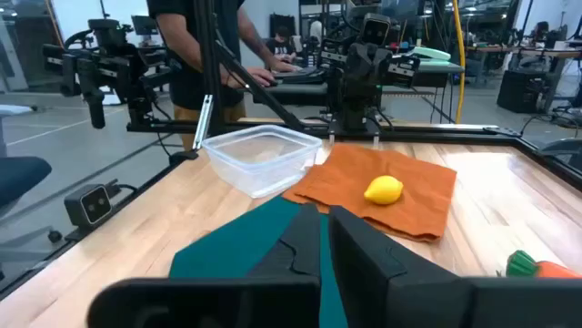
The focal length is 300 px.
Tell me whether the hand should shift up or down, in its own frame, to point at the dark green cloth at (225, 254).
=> Down.
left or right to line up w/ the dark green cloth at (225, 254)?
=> Left.
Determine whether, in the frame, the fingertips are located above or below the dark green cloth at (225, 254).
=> Above.
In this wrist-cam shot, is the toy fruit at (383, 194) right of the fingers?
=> Yes.
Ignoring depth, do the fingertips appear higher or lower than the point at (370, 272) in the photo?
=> Higher.
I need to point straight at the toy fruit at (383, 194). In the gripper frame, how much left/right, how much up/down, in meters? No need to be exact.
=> Right: 0.13 meters and down: 0.14 meters.
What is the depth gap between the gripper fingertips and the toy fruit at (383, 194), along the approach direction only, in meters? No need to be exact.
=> 0.30 meters.
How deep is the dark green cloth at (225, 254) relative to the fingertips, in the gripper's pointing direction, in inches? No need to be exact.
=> 8 inches.
